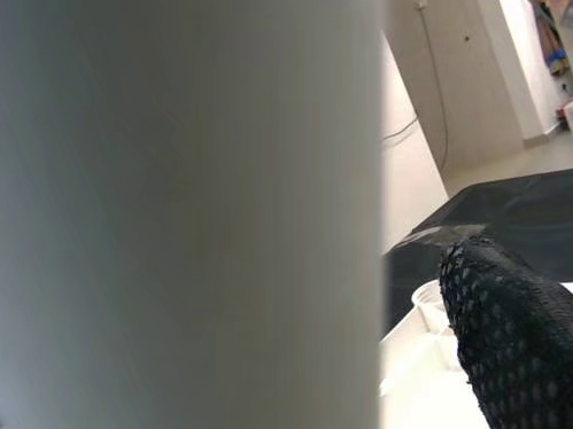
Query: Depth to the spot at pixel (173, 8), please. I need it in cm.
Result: approx. 6.1 centimetres
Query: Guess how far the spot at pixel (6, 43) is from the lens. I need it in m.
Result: approx. 0.067 metres
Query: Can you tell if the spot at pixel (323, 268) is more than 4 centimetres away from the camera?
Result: yes
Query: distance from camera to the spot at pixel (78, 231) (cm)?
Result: approx. 7.5 centimetres
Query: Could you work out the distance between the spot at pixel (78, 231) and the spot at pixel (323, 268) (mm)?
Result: approx. 41 millimetres
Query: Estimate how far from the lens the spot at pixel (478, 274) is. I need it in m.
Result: approx. 0.083 metres
